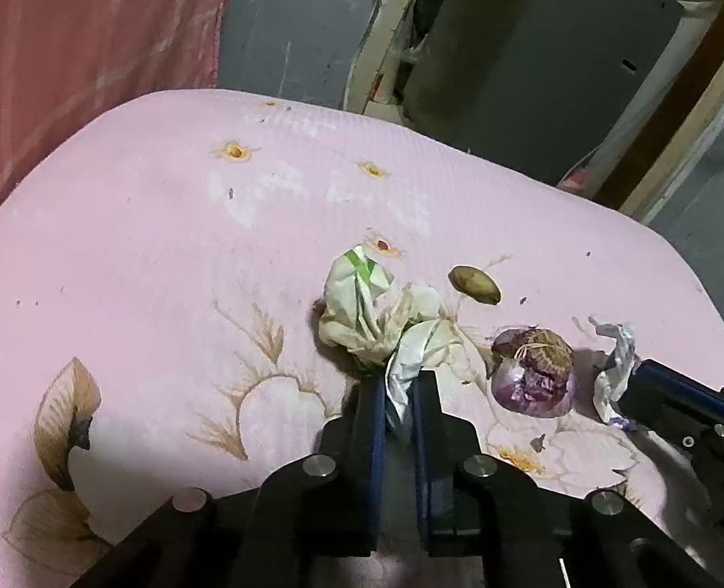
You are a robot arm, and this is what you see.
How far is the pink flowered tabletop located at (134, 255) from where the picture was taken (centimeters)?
about 12 cm
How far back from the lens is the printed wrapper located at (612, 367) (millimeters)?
about 143 mm
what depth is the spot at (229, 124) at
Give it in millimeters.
about 176 mm
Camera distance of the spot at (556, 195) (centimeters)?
about 27 cm
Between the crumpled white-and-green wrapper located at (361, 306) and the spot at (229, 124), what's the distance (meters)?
about 0.12 m
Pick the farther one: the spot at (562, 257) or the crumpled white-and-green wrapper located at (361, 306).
the spot at (562, 257)
